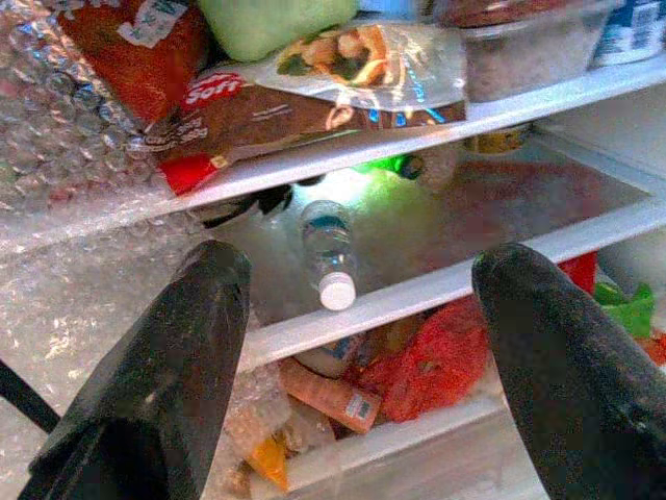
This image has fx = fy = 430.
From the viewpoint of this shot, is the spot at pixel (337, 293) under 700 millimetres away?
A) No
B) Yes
B
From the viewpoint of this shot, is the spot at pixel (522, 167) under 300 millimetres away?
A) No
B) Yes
A
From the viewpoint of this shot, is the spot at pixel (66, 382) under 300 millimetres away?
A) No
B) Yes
B
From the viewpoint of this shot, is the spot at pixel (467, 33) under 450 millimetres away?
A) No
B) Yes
B
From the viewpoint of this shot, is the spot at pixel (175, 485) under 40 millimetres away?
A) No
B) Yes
A
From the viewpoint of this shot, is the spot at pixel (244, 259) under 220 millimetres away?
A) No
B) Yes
B
